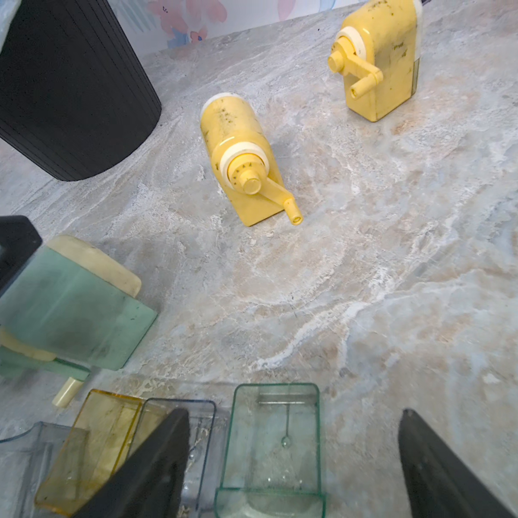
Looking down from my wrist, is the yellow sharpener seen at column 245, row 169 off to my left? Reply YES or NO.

YES

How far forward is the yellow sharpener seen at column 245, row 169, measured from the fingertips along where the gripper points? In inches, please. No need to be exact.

6 in

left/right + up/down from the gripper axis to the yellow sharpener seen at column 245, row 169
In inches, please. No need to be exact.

left: 2 in; up: 2 in

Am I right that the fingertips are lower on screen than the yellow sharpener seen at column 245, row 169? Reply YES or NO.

YES

